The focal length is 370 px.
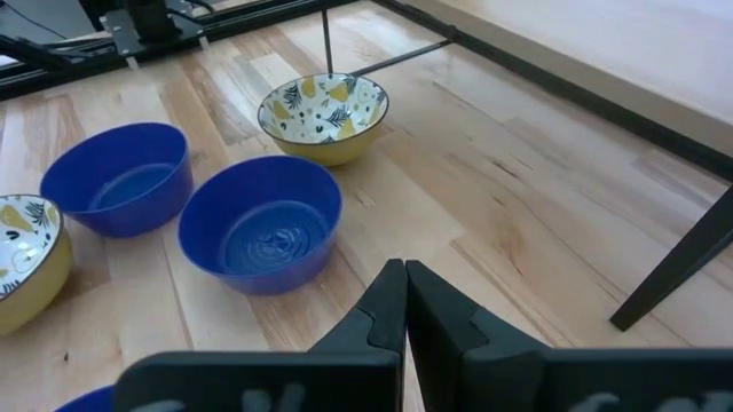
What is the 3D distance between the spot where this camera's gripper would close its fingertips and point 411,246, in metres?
0.190

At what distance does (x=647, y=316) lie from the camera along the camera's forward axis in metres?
0.245

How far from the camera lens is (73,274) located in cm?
29.9

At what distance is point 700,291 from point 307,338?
0.272 m

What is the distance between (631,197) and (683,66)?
0.169 meters

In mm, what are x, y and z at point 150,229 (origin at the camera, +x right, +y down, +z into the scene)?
(-189, 18, 322)

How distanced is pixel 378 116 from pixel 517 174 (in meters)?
0.140

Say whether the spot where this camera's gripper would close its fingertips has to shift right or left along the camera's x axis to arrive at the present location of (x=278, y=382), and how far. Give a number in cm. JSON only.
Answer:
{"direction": "left", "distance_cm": 1.9}

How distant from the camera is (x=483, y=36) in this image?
23.3 cm

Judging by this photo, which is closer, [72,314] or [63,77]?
[72,314]

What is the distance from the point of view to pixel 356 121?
1.267ft

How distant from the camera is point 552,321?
9.73 inches

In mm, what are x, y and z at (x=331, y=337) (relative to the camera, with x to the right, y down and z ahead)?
(-6, 22, 64)

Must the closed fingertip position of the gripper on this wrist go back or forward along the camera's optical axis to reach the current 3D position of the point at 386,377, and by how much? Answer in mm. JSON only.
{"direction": "back", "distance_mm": 73}

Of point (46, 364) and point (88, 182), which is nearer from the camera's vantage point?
point (46, 364)

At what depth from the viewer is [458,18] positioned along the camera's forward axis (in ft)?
0.803

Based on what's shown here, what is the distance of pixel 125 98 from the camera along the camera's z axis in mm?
491

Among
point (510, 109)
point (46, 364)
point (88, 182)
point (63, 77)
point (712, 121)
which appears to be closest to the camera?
point (712, 121)

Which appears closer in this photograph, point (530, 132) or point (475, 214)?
point (475, 214)

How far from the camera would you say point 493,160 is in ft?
1.187

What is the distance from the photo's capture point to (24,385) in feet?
0.787

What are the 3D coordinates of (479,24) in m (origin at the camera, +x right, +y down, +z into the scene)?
(0.070, -0.116, 0.233)

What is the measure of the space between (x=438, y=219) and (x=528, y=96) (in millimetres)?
225

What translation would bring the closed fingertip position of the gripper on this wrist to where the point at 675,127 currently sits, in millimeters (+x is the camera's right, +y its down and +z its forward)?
(123, -54, 51)

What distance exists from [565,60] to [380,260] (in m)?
0.179

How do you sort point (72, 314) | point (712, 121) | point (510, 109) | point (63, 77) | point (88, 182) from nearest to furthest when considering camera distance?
point (712, 121) → point (72, 314) → point (88, 182) → point (510, 109) → point (63, 77)

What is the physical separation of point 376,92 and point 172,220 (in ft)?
0.734
